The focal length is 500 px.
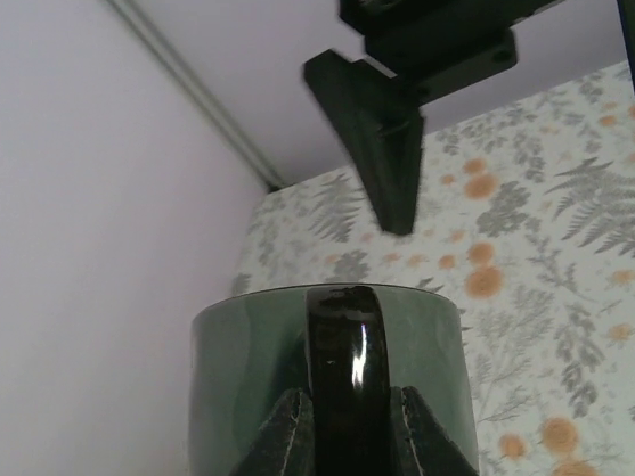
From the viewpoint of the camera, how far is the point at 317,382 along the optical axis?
8.5cm

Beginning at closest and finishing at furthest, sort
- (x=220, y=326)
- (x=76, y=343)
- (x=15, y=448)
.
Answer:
(x=220, y=326) < (x=15, y=448) < (x=76, y=343)

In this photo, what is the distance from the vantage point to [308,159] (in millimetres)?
882

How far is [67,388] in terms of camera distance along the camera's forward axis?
1.668 feet

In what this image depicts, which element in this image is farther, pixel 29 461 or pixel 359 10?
pixel 29 461

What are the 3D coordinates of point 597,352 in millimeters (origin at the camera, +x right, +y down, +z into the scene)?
(243, 99, 413)

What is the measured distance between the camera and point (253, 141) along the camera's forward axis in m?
0.870

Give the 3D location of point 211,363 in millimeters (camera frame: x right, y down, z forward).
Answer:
(-25, 30, 119)

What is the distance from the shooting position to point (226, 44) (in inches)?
29.25

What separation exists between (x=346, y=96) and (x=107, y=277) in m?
0.476

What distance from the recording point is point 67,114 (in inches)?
23.29

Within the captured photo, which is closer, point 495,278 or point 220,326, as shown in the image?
point 220,326

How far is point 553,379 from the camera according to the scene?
420 millimetres

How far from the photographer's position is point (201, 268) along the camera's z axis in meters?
0.723

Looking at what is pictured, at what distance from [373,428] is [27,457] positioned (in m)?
0.501

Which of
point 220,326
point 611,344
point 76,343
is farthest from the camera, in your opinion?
point 76,343

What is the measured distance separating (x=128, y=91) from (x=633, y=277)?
64.5 cm

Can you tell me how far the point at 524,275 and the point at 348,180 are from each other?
1.142ft

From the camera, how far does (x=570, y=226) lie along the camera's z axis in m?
0.506

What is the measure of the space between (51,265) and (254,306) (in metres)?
0.491

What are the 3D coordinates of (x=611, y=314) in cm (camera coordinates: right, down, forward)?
(26.3, 6.9, 42.6)

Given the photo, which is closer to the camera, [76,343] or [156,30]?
[76,343]

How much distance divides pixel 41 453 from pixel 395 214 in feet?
1.483
